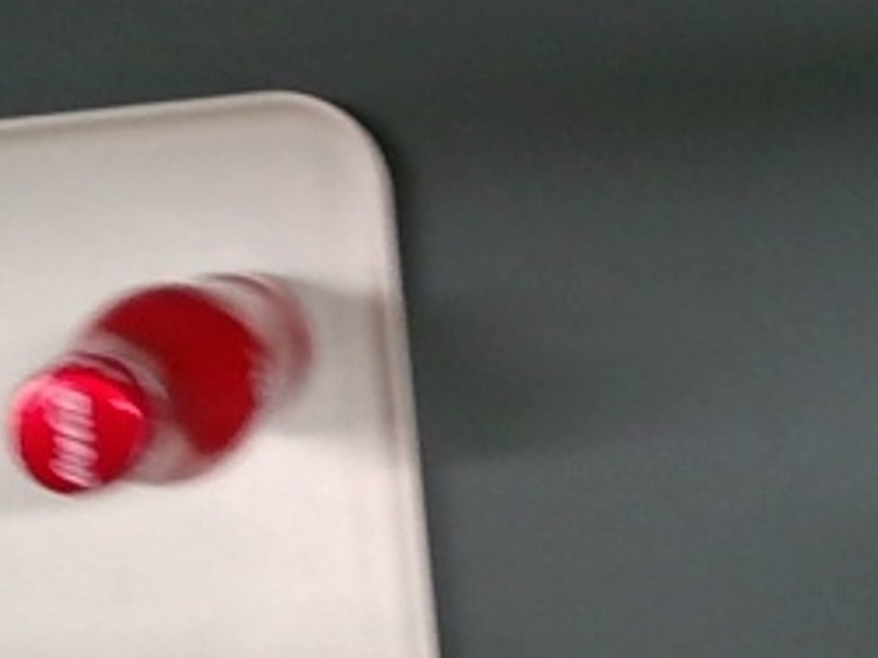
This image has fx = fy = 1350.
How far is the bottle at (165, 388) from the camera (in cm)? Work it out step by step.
Physical size ≈ 4.5 cm
Opposite edges: (97, 315), (226, 453)
Size in the image = √((226 - 97)² + (453 - 315)²) = 189 px
Depth = focal length · physical size / size in the image = 1350 · 4.5 / 189 = 32.1 cm
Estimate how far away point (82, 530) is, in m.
0.45
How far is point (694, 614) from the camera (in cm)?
45.7
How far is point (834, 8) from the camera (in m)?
0.46
